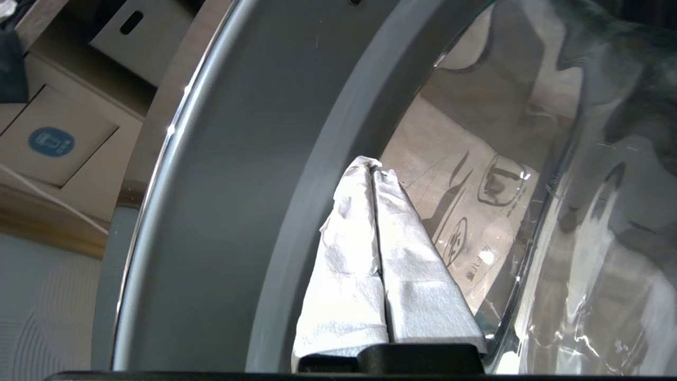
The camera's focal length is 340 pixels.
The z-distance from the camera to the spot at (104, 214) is 1653 millimeters.
